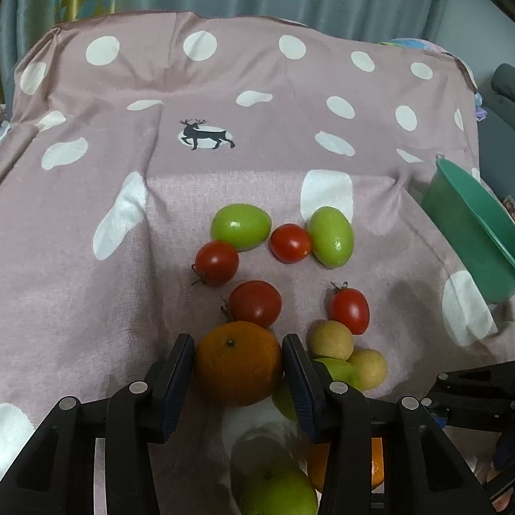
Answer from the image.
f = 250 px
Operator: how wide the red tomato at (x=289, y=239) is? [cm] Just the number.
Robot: 2.9
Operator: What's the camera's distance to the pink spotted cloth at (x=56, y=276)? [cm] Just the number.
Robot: 14.7
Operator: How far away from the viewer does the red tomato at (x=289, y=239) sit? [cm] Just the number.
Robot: 17.0
